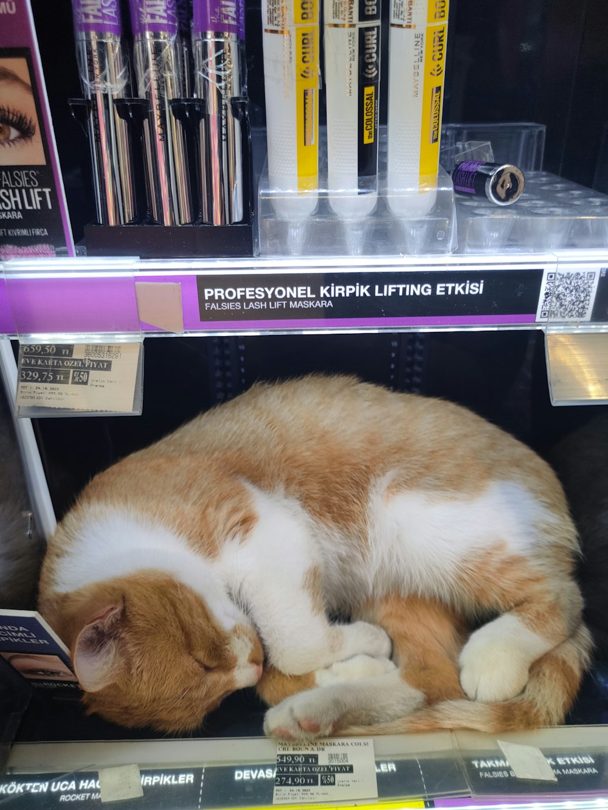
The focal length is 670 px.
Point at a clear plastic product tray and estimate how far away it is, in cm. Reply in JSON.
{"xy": [356, 231], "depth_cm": 27.9}
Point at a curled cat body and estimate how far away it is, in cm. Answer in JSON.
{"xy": [322, 550], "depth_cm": 37.3}
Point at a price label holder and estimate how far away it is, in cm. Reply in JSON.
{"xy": [80, 377], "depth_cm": 29.6}
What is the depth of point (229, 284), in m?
0.27
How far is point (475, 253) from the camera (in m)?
0.28
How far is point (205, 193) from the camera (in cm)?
27.1
